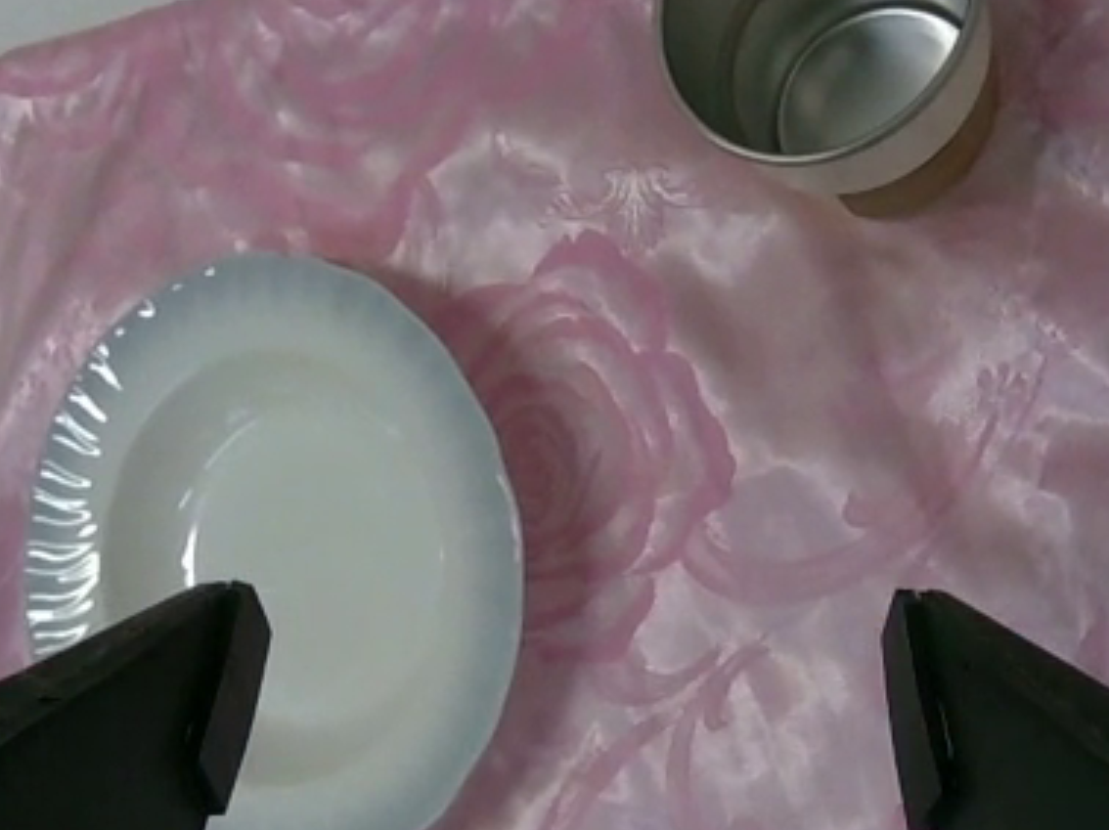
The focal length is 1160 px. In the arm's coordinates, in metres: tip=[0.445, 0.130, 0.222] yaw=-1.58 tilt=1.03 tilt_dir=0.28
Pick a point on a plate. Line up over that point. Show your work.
Plate: at (271, 429)
Spot straight below the gripper: (889, 593)
Offset right in the picture ~ -0.216 m
Offset up in the picture ~ 0.055 m
Picture right, in the arm's axes = (cos(yaw), sin(yaw)) = (cos(-1.58), sin(-1.58)) = (-0.009, -1.000)
Picture up, in the arm's axes = (-sin(yaw), cos(yaw)) = (1.000, -0.009)
Move = offset right * picture right + offset up * picture up = -0.216 * (-0.009, -1.000) + 0.055 * (1.000, -0.009) = (0.057, 0.216) m
New position = tip + move = (0.445, 0.130) + (0.057, 0.216) = (0.502, 0.346) m
Distance to move = sqrt(0.057**2 + 0.216**2) = 0.223 m
Already lined up (within 0.02 m)? 0.223 >= 0.02, so no
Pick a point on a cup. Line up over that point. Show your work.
Cup: at (825, 21)
Spot straight below the gripper: (889, 593)
Offset right in the picture ~ -0.009 m
Offset up in the picture ~ 0.157 m
Picture right, in the arm's axes = (cos(yaw), sin(yaw)) = (cos(-1.58), sin(-1.58)) = (-0.009, -1.000)
Picture up, in the arm's axes = (-sin(yaw), cos(yaw)) = (1.000, -0.009)
Move = offset right * picture right + offset up * picture up = -0.009 * (-0.009, -1.000) + 0.157 * (1.000, -0.009) = (0.157, 0.008) m
New position = tip + move = (0.445, 0.130) + (0.157, 0.008) = (0.602, 0.138) m
Distance to move = sqrt(0.157**2 + 0.008**2) = 0.157 m
Already lined up (within 0.02 m)? 0.157 >= 0.02, so no
